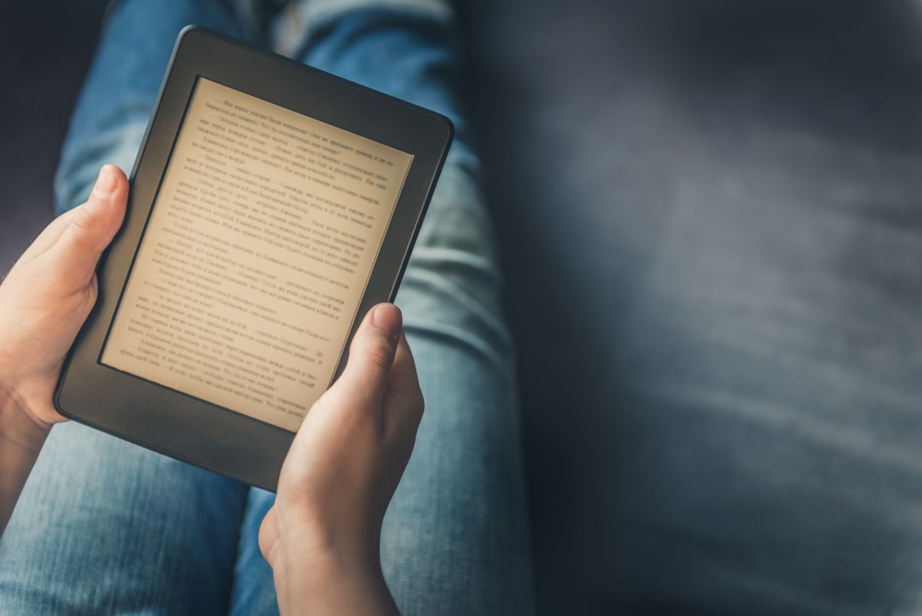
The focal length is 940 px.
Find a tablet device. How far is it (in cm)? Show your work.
Location: (246, 256)
Opposite edges: (150, 448), (335, 78)
Size in the image = √((335 - 150)² + (448 - 78)²) = 414 px
Actual size ≈ 16.5 cm
Depth = focal length × actual size / size in the image = 940 × 16.5 / 414 = 37.5 cm
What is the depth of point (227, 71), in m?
0.373
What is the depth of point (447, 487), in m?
0.441
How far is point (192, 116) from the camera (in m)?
0.375
